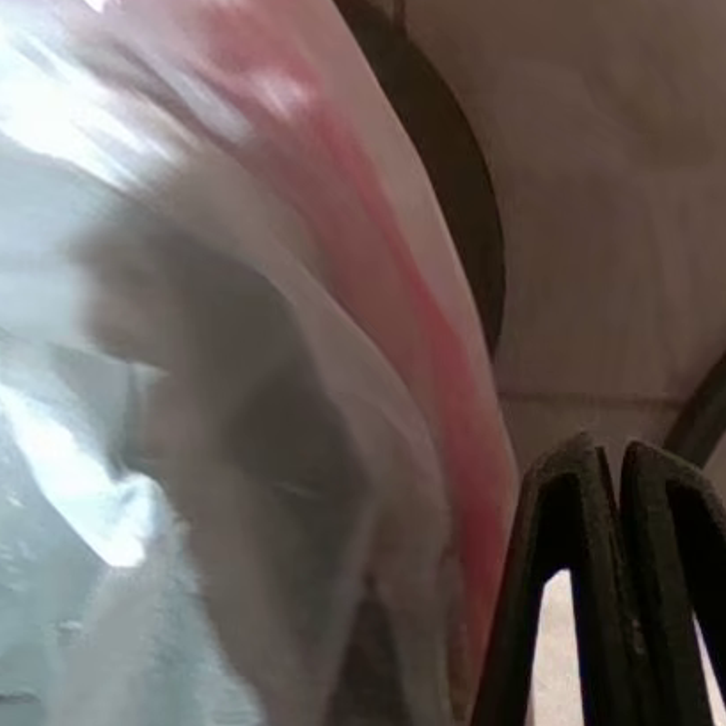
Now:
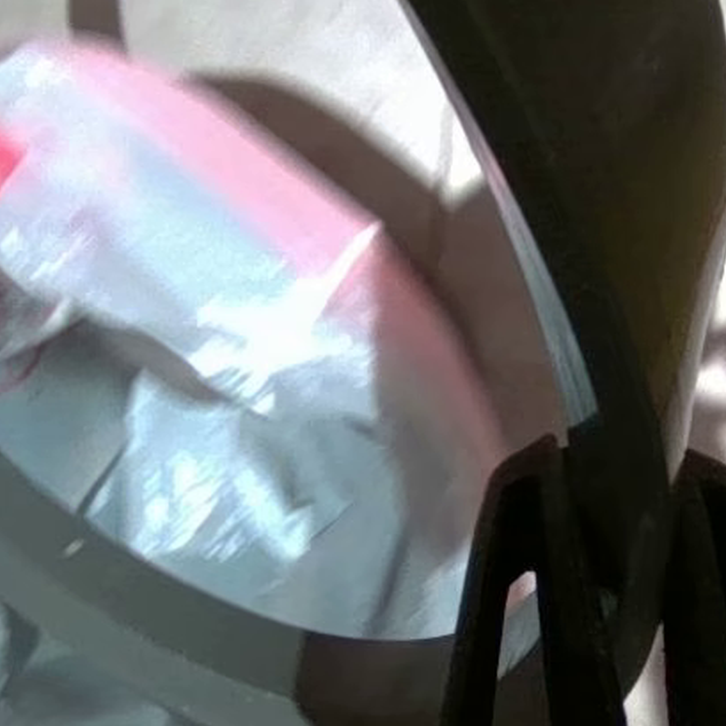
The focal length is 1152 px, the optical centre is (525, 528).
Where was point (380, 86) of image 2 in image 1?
out of view
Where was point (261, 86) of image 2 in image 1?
out of view
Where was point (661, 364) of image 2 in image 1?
on the gripper
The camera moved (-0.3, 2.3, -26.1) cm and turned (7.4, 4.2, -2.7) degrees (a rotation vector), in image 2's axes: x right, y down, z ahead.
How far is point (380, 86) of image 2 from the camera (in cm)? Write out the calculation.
Match in image 1: out of view, so can't triangulate
Depth ≈ 58.2 cm
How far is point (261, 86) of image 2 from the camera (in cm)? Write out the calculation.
Match in image 1: out of view, so can't triangulate
Depth ≈ 58.5 cm
